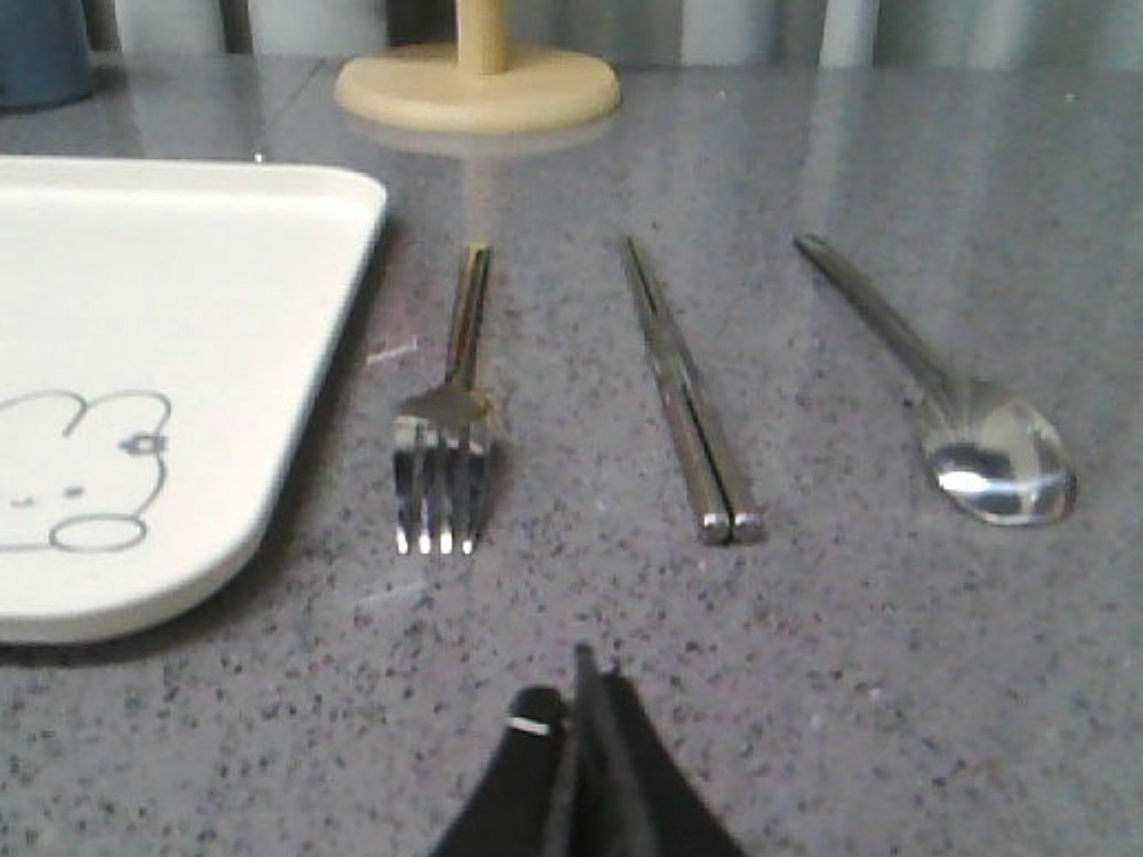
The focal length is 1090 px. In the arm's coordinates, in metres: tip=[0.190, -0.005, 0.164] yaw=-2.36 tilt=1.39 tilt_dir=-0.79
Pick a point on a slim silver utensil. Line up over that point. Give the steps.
Slim silver utensil: pixel (993, 450)
Spot straight below the gripper: below the picture
Error right in the picture: about 0.105 m
Error up in the picture: about 0.157 m
Picture right, in the arm's axes = (cos(yaw), sin(yaw)) = (cos(-2.36), sin(-2.36)) = (-0.710, -0.704)
Picture up, in the arm's axes = (-sin(yaw), cos(yaw)) = (0.704, -0.710)
Move = error right * picture right + error up * picture up = 0.105 * (-0.710, -0.704) + 0.157 * (0.704, -0.710) = (0.036, -0.185) m
Goal = tip + move = (0.190, -0.005) + (0.036, -0.185) = (0.226, -0.190) m
Length of the move = sqrt(0.036^2 + (-0.185)^2) = 0.188 m
Lined up before moving (within 0.02 m)? 0.188 >= 0.02, so no
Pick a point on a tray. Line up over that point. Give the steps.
Tray: pixel (103, 337)
Spot straight below the gripper: below the picture
Error right in the picture: about -0.141 m
Error up in the picture: about 0.216 m
Picture right, in the arm's axes = (cos(yaw), sin(yaw)) = (cos(-2.36), sin(-2.36)) = (-0.710, -0.704)
Picture up, in the arm's axes = (-sin(yaw), cos(yaw)) = (0.704, -0.710)
Move = error right * picture right + error up * picture up = -0.141 * (-0.710, -0.704) + 0.216 * (0.704, -0.710) = (0.252, -0.054) m
Goal = tip + move = (0.190, -0.005) + (0.252, -0.054) = (0.442, -0.059) m
Length of the move = sqrt(0.252^2 + (-0.054)^2) = 0.258 m
Lined up before moving (within 0.02 m)? 0.258 >= 0.02, so no
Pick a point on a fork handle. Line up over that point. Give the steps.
Fork handle: pixel (466, 326)
Spot straight below the gripper: below the picture
Error right in the picture: about -0.033 m
Error up in the picture: about 0.229 m
Picture right, in the arm's axes = (cos(yaw), sin(yaw)) = (cos(-2.36), sin(-2.36)) = (-0.710, -0.704)
Picture up, in the arm's axes = (-sin(yaw), cos(yaw)) = (0.704, -0.710)
Move = error right * picture right + error up * picture up = -0.033 * (-0.710, -0.704) + 0.229 * (0.704, -0.710) = (0.185, -0.139) m
Goal = tip + move = (0.190, -0.005) + (0.185, -0.139) = (0.375, -0.144) m
Length of the move = sqrt(0.185^2 + (-0.139)^2) = 0.231 m
Lined up before moving (within 0.02 m)? 0.231 >= 0.02, so no
